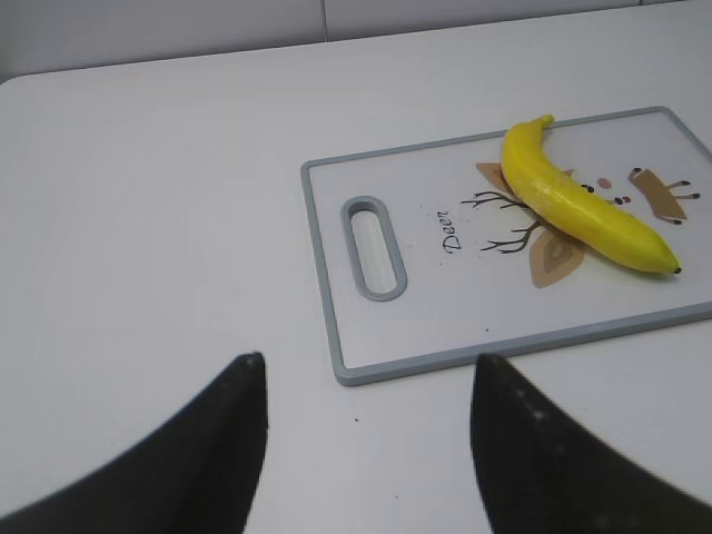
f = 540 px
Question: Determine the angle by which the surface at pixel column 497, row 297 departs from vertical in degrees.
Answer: 90

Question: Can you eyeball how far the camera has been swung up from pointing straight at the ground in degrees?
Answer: 37

